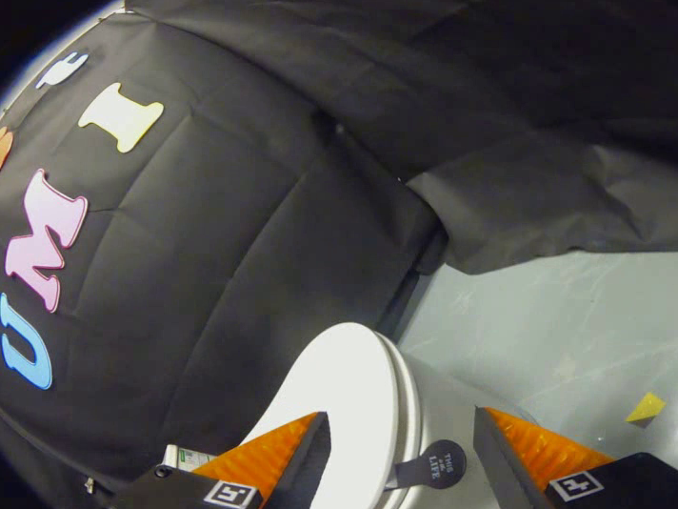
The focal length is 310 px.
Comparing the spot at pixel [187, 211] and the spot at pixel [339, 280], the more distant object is the spot at pixel [339, 280].
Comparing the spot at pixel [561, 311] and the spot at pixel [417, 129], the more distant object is the spot at pixel [417, 129].
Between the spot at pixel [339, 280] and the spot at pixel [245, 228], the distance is 27.7 centimetres.
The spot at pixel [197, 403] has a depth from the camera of 71.2 centimetres.
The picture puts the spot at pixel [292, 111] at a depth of 69.9 centimetres.
